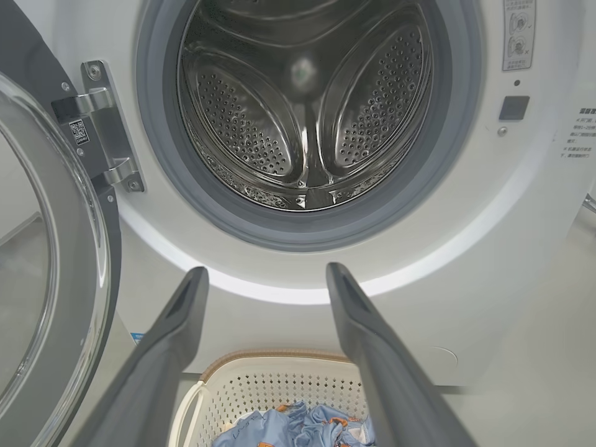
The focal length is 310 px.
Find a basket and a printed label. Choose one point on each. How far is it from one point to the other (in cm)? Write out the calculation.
Basket: at (252, 380), depth ≈ 48.0 cm
Printed label: at (521, 16), depth ≈ 24.0 cm
Offset across the image ≈ 46.9 cm
Depth offset = 48.0 − 24.0 = 24.0 cm
Distance = √(offset across the image² + depth offset²) = √(46.9² + 24.0²) = 52.7 cm
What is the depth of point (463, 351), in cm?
44.8
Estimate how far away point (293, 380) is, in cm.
47.9
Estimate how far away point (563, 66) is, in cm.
24.8
